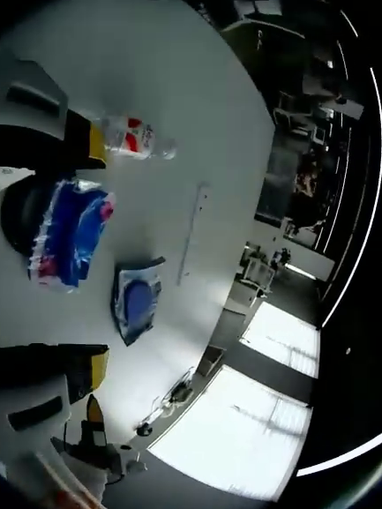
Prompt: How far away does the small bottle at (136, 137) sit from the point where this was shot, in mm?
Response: 182 mm

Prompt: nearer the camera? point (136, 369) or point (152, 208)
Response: point (152, 208)

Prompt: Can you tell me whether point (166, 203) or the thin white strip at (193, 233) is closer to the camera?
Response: point (166, 203)

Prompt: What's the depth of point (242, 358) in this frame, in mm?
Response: 2635 mm

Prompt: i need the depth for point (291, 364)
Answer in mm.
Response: 2610 mm

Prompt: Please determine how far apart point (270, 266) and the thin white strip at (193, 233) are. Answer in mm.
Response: 3024 mm

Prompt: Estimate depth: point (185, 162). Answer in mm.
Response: 351 mm

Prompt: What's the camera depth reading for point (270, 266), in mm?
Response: 3147 mm

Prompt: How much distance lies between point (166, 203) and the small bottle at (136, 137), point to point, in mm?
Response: 181 mm

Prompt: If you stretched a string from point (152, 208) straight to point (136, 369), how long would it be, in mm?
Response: 527 mm

